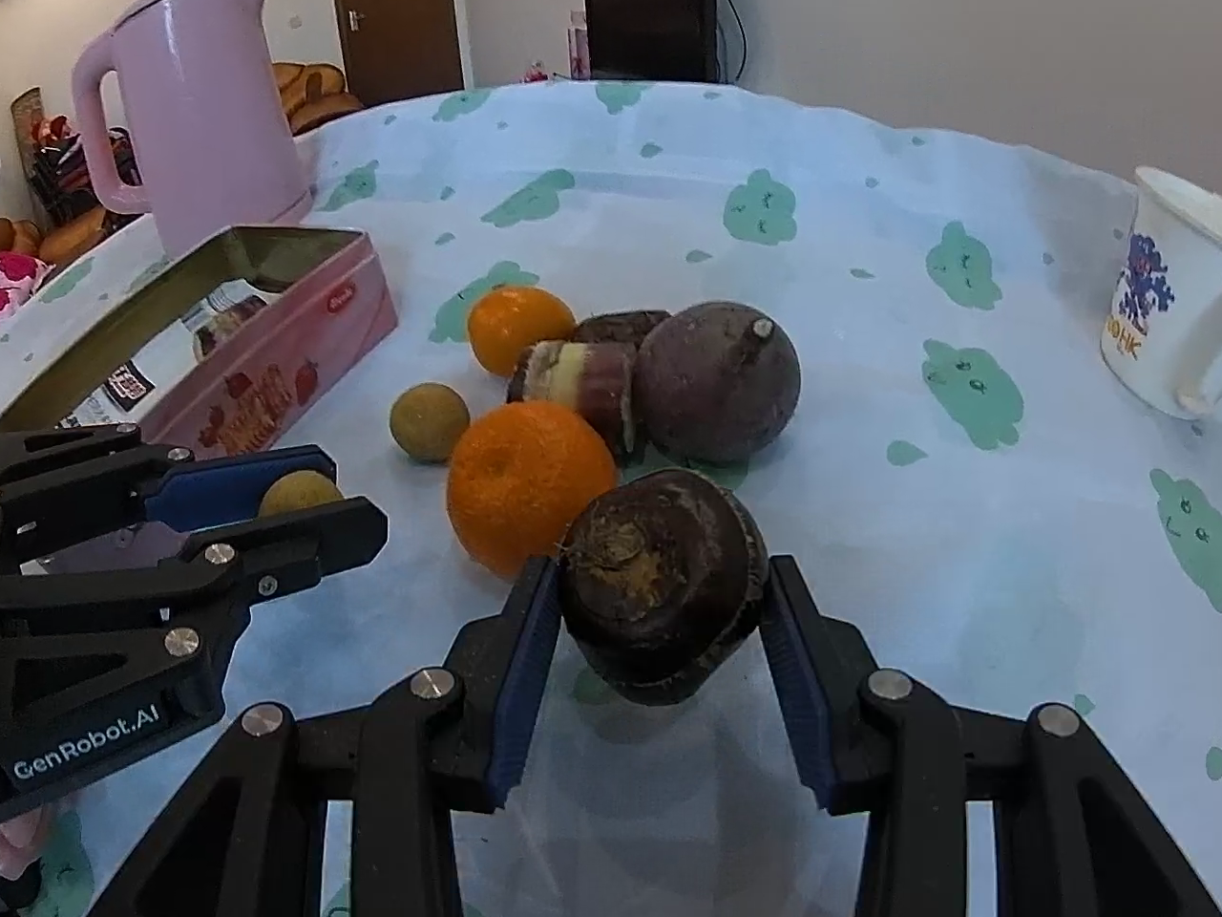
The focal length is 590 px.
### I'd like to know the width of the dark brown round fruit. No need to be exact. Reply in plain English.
4 cm wide.

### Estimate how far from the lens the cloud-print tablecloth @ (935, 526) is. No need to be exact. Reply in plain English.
It's 16 cm away.

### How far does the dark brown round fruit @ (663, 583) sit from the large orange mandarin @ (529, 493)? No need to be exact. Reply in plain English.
5 cm or so.

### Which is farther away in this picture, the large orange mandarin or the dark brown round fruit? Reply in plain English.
The large orange mandarin.

